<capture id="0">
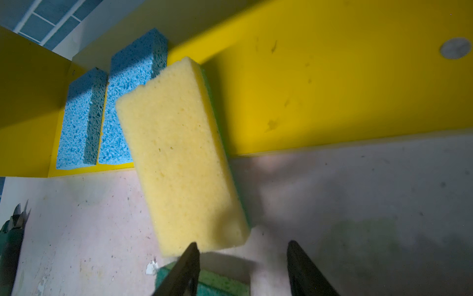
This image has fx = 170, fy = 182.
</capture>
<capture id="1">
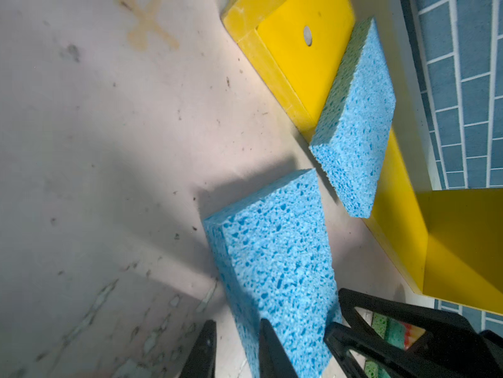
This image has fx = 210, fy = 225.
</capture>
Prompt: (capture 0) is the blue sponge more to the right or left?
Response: Left.

